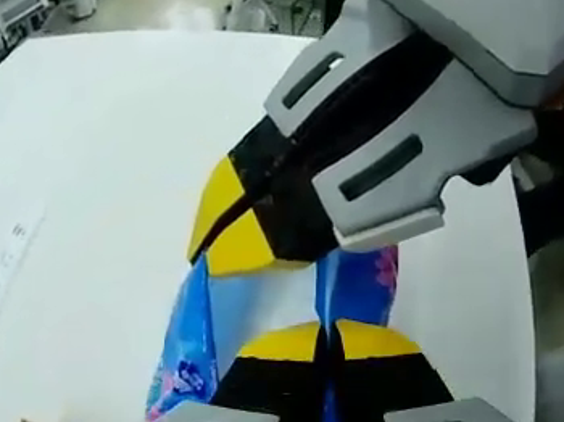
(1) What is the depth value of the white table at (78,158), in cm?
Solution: I'd say 41.0 centimetres.
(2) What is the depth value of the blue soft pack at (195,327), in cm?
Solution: I'd say 11.7 centimetres.
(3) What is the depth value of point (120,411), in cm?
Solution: I'd say 24.1 centimetres.
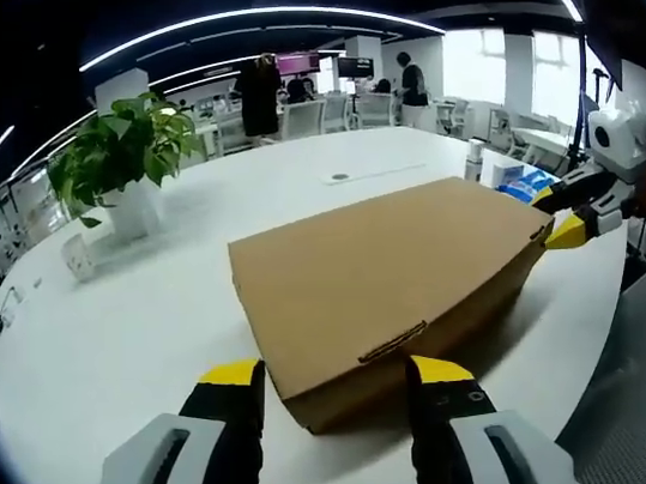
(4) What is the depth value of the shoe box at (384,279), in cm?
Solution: I'd say 14.1 centimetres.
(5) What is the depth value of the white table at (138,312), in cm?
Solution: I'd say 27.4 centimetres.
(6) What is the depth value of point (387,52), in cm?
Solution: I'd say 551.2 centimetres.
